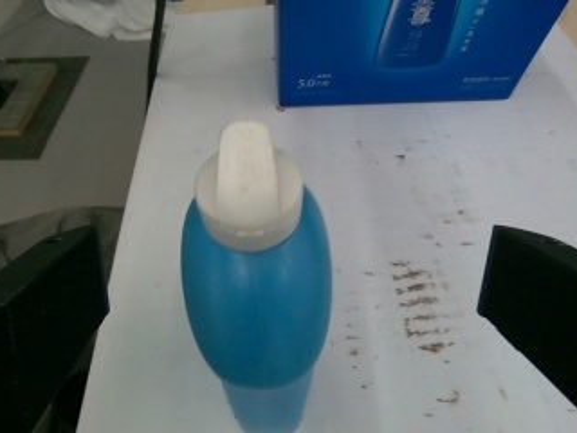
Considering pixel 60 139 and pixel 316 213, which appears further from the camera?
pixel 60 139

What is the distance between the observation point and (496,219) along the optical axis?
34.3 centimetres

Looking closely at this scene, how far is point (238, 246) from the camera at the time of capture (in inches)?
4.55

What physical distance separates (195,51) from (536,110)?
393 mm

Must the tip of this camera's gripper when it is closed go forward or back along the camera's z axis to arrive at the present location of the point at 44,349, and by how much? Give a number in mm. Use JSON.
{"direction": "back", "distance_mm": 46}

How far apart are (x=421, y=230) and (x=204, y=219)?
0.846 ft

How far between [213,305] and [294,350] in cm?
3.1

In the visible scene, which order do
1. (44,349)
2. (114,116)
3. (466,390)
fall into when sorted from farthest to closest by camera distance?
(114,116) > (466,390) > (44,349)

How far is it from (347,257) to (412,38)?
0.213m

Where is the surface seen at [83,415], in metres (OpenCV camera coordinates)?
(-0.134, 0.131, 0.245)

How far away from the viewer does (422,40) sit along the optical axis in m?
0.371

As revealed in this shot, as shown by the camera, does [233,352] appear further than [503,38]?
No

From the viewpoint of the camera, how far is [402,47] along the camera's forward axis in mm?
375

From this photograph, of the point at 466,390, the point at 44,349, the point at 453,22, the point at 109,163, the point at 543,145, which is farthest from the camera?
the point at 109,163

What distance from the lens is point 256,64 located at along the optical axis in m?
0.472

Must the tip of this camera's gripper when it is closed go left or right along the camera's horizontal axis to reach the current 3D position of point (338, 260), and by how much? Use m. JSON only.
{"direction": "right", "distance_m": 0.039}

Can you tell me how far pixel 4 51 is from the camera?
5.320 ft

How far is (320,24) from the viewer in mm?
351

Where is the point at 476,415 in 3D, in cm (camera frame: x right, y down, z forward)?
(11.7, 12.5, 25.5)

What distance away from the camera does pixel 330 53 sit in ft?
1.232

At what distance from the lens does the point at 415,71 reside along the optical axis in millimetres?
398

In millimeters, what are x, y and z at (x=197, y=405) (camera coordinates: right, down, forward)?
(-60, 124, 252)

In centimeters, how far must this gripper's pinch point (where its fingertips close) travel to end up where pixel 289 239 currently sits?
0.9

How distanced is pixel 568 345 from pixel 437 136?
0.353 m

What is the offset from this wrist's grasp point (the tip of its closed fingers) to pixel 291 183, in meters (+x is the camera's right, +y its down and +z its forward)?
(0.001, -0.016, 0.003)

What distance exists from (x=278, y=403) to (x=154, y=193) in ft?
0.816

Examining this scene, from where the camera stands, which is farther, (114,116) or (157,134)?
(114,116)
